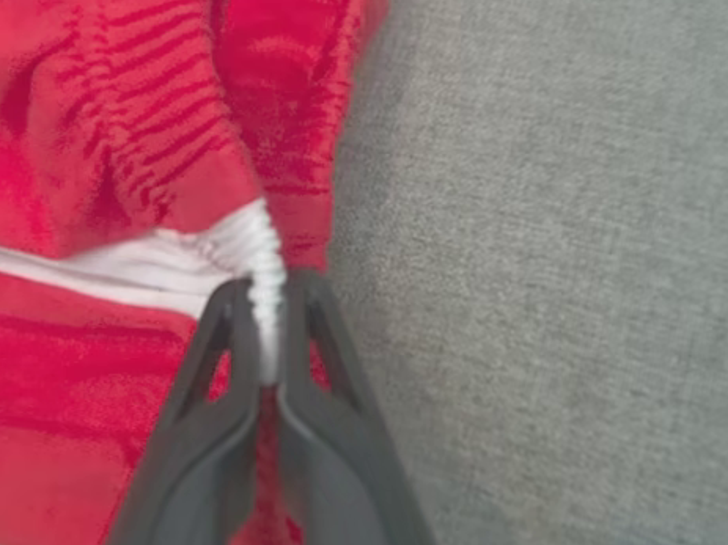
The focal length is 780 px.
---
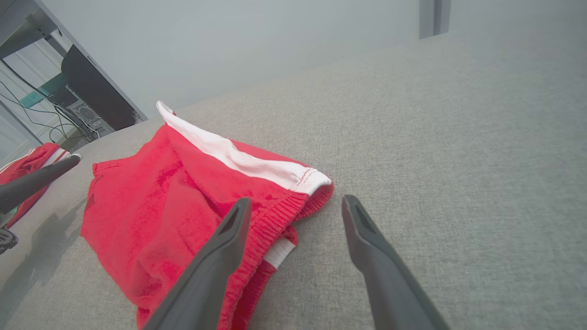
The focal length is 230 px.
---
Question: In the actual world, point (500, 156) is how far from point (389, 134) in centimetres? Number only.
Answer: 7.4

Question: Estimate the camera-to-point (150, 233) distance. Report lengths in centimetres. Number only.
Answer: 16.7

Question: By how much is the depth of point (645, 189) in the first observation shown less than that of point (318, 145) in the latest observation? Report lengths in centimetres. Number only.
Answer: 7.4

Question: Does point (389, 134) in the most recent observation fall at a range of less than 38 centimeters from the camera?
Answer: Yep

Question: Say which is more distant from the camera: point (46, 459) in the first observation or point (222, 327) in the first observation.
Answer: point (46, 459) in the first observation

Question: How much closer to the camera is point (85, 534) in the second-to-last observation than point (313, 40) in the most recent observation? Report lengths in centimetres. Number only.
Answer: 44.0

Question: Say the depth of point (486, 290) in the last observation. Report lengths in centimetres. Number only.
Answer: 10.2

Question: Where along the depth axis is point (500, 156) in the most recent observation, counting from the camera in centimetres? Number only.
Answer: 14.5

